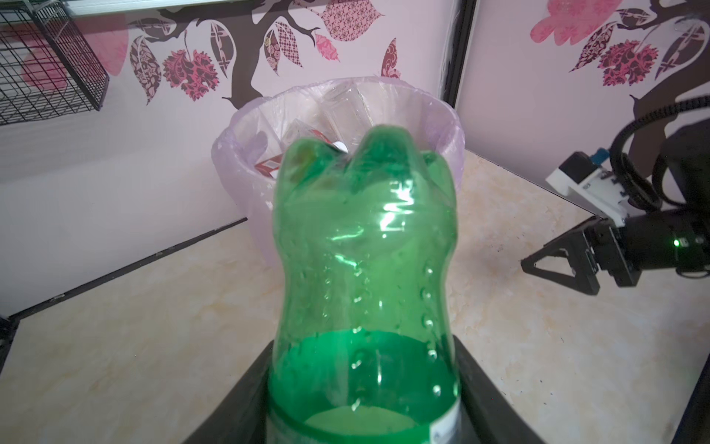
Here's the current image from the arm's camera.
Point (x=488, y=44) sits 70.9 cm from the camera.
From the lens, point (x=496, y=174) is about 71.0 cm away.
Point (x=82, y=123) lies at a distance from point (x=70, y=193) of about 12.4 cm.
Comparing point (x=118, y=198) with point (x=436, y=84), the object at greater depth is point (x=436, y=84).
